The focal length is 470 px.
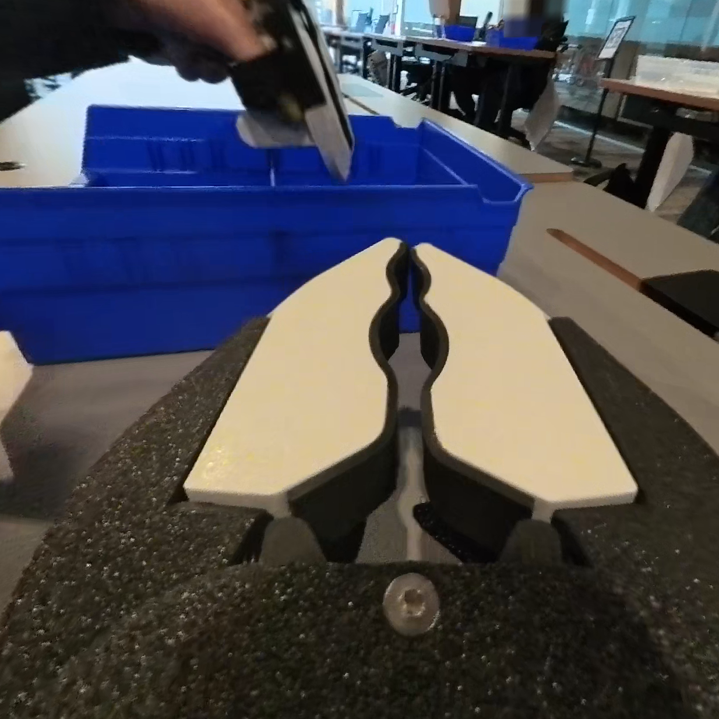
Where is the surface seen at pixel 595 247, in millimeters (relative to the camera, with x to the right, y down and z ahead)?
(237, -115, 429)

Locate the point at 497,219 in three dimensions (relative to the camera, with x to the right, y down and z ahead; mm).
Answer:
(82, -84, 255)

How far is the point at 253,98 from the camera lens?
0.819 feet

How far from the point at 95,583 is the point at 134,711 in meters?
0.017

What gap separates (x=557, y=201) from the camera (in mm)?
535

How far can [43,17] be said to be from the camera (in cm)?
21.4

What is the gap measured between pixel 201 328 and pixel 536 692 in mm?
259

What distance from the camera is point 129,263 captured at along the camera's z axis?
9.43 inches

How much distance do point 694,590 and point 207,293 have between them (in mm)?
247

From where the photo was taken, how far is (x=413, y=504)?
0.213 meters

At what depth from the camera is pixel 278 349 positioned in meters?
0.090

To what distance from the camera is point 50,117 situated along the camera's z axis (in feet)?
2.342

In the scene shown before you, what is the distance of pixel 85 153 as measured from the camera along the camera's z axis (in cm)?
37.5

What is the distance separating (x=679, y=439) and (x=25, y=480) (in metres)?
0.242

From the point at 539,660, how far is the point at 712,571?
0.083 ft

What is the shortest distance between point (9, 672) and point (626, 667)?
2.38 inches

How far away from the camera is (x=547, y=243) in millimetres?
436

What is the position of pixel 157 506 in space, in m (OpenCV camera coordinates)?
(-0.025, 0.018, 0.069)
